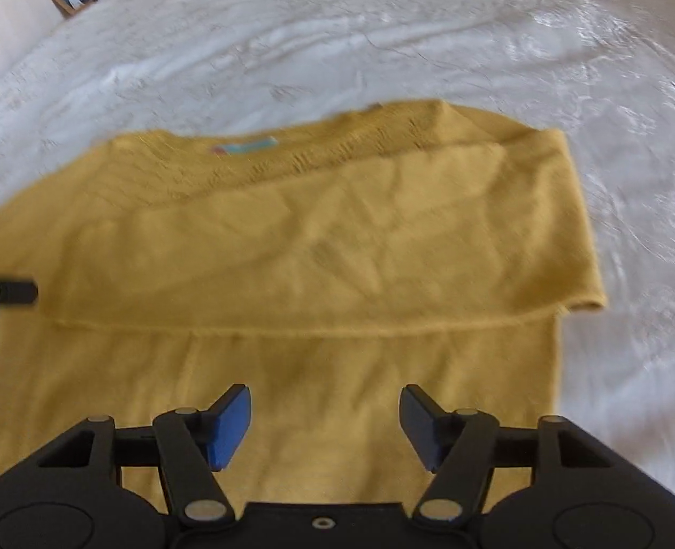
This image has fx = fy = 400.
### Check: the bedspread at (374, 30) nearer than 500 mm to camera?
Yes.

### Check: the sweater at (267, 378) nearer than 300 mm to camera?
Yes.

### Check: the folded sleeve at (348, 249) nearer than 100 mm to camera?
No.

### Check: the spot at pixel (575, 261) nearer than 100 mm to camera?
No.

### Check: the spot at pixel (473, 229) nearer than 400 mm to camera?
Yes.

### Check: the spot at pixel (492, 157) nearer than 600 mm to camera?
Yes.

